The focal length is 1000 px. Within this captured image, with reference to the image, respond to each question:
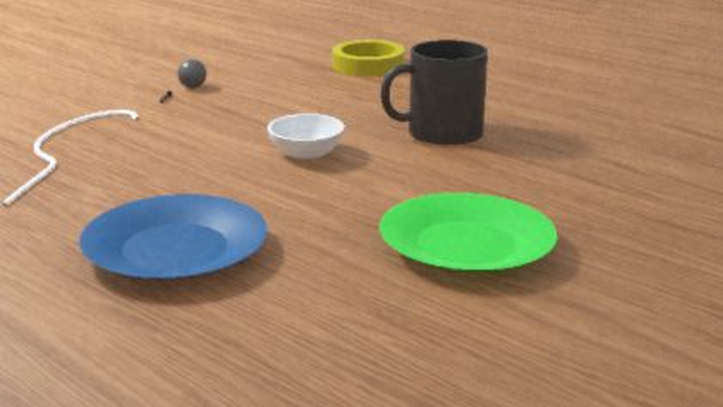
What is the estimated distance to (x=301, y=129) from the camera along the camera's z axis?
3.676 ft

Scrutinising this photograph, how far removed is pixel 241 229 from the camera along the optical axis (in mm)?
899

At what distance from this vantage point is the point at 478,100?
1.114 metres

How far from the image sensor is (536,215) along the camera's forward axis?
36.14 inches

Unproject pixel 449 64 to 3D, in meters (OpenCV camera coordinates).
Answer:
(0.094, -0.150, 1.083)

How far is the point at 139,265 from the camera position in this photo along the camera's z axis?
0.849 metres

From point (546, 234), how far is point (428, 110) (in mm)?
274

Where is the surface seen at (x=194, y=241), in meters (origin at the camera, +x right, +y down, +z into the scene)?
(-0.149, 0.034, 0.892)

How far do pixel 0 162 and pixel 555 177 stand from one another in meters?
0.594

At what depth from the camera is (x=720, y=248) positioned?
90.0 centimetres

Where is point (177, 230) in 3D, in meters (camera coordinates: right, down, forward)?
(-0.169, 0.025, 0.910)

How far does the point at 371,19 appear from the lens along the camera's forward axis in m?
1.637

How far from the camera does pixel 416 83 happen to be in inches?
43.82

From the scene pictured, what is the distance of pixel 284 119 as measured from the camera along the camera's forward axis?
3.644 ft

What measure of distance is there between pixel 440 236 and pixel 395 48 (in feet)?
1.778
